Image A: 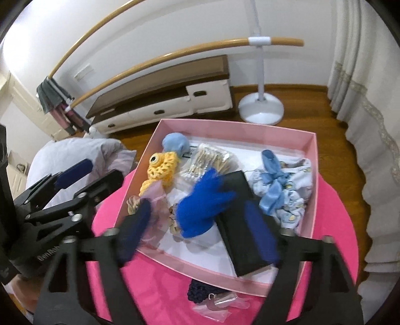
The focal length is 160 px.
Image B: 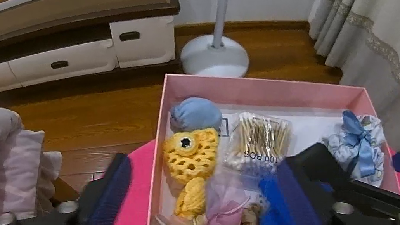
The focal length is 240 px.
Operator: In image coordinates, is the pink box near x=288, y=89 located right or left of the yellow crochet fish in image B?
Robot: right
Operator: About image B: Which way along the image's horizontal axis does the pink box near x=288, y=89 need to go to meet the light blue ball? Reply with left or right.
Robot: left
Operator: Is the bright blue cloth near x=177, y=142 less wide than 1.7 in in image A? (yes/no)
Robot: yes
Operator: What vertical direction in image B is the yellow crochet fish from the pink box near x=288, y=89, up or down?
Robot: down
